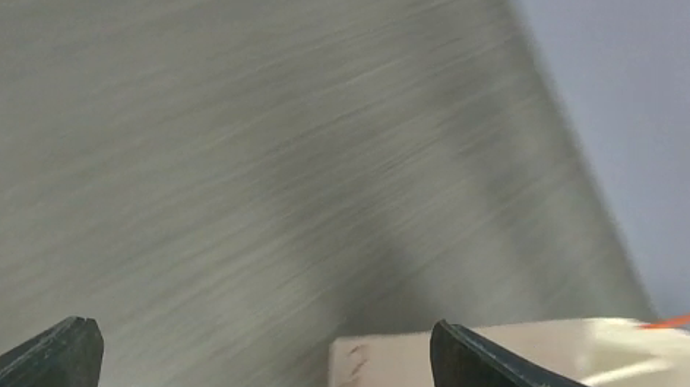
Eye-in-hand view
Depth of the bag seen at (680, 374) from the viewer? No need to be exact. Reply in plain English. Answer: I'd estimate 43 cm.
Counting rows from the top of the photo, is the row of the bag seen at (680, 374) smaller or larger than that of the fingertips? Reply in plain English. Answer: The row number is larger for the bag seen at (680, 374).
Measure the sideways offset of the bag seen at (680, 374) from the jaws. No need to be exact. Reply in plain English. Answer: 31 cm to the right or so.
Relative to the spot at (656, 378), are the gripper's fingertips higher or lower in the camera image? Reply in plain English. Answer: In the camera image, the gripper's fingertips appear higher than the spot at (656, 378).
